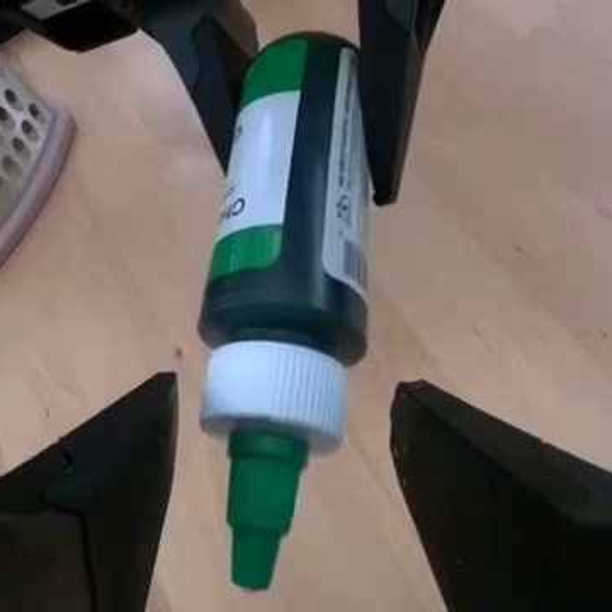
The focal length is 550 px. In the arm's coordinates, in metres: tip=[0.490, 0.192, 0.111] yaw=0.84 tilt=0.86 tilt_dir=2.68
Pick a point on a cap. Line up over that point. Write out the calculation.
Cap: pixel (274, 390)
Where the gripper would land: (290, 396)
Offset right in the image ≈ 0.001 m
Offset up in the image ≈ -0.004 m
Image right, in the arm's axes = (cos(yaw), sin(yaw)) = (cos(0.84), sin(0.84)) = (0.667, 0.745)
Image up, in the arm's axes = (-sin(yaw), cos(yaw)) = (-0.745, 0.667)
Move = offset right × image right + offset up × image up = 0.001 × (0.667, 0.745) + (-0.004) × (-0.745, 0.667) = (0.004, -0.002) m
Target = tip + move = (0.490, 0.192) + (0.004, -0.002) = (0.494, 0.190) m
Distance to move = √(0.004² + (-0.002)²) = 0.004 m
Lined up to begin with (within 0.02 m)? 0.004 < 0.02, so yes
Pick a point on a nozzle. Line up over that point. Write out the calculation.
Nozzle: pixel (260, 498)
Where the gripper would land: (290, 396)
Offset right in the image ≈ -0.003 m
Offset up in the image ≈ -0.020 m
Image right, in the arm's axes = (cos(yaw), sin(yaw)) = (cos(0.84), sin(0.84)) = (0.667, 0.745)
Image up, in the arm's axes = (-sin(yaw), cos(yaw)) = (-0.745, 0.667)
Move = offset right × image right + offset up × image up = -0.003 × (0.667, 0.745) + (-0.020) × (-0.745, 0.667) = (0.013, -0.016) m
Target = tip + move = (0.490, 0.192) + (0.013, -0.016) = (0.503, 0.176) m
Distance to move = √(0.013² + (-0.016)²) = 0.021 m
Lined up to begin with (within 0.02 m)? 0.021 ≥ 0.02, so no
